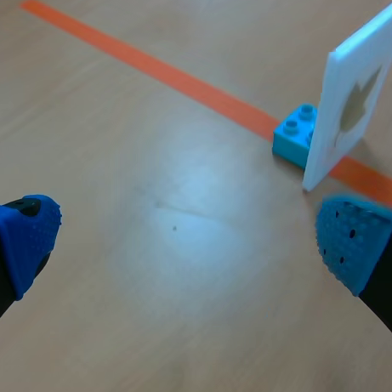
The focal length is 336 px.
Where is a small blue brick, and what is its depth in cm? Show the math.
Position in the image: (295, 134)
Edge pixels: (286, 160), (299, 106)
Size in pixels = sqrt((299 - 286)^2 + (160 - 106)^2) = 56 px
True size: about 3.6 cm
Distance = focal length * true size / size in pixels = 336 * 3.6 / 56 = 21.6 cm
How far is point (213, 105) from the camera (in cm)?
25.6
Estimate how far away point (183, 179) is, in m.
0.22
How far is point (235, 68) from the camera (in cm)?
27.5
